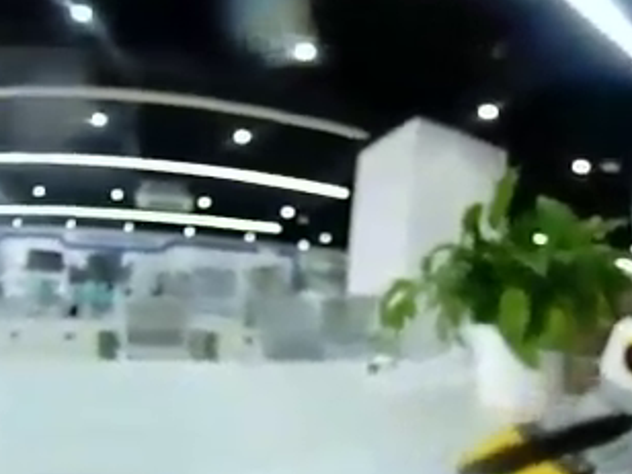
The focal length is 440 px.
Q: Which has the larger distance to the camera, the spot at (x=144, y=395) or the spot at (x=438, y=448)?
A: the spot at (x=144, y=395)
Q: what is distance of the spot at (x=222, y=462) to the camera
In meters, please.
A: 0.307 m
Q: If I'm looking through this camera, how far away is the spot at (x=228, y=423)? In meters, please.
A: 0.424 m
